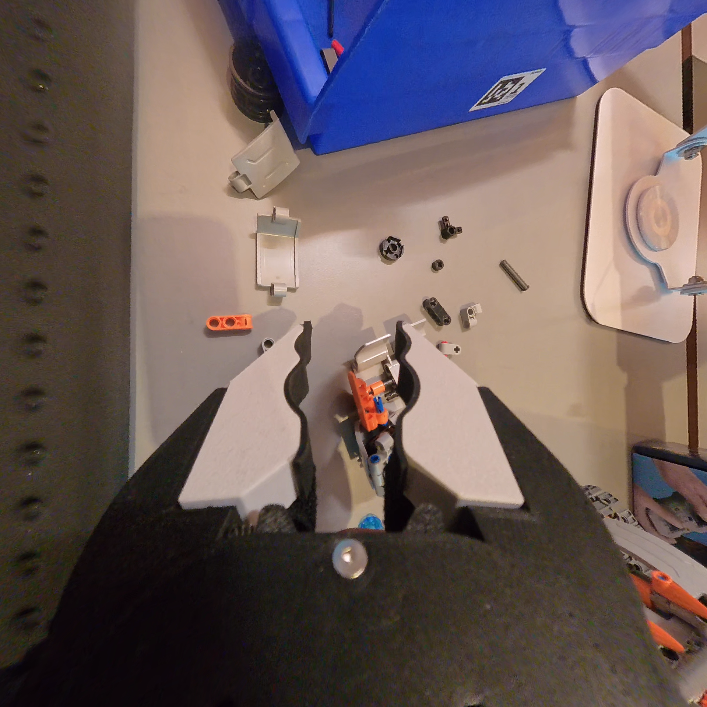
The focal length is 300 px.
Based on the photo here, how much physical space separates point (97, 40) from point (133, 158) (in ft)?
0.146

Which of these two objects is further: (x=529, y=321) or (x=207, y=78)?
(x=529, y=321)

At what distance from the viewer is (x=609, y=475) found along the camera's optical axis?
275mm

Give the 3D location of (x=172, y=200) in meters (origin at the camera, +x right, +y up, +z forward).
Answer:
(-0.098, 0.083, 0.161)

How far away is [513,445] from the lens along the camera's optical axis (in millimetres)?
74

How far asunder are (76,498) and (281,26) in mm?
225

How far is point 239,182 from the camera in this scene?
16.5 cm

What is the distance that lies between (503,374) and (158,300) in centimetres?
24.0

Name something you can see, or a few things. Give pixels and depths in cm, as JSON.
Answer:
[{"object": "table", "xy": [382, 183], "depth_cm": 20.3}, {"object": "orange beam", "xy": [228, 322], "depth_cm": 16.8}, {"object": "orange-and-grey brick assembly", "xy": [369, 401], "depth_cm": 16.8}]

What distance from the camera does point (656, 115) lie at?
30.1cm

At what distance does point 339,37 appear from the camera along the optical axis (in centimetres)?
19.1

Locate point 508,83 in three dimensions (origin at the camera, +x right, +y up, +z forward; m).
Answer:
(0.097, 0.169, 0.186)

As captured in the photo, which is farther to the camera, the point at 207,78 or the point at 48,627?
the point at 207,78

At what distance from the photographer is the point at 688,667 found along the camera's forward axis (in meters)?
0.122

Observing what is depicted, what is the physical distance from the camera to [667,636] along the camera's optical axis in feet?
0.436

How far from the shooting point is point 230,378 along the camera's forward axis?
16.9 centimetres

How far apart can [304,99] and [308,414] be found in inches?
6.36

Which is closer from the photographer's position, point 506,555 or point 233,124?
point 506,555
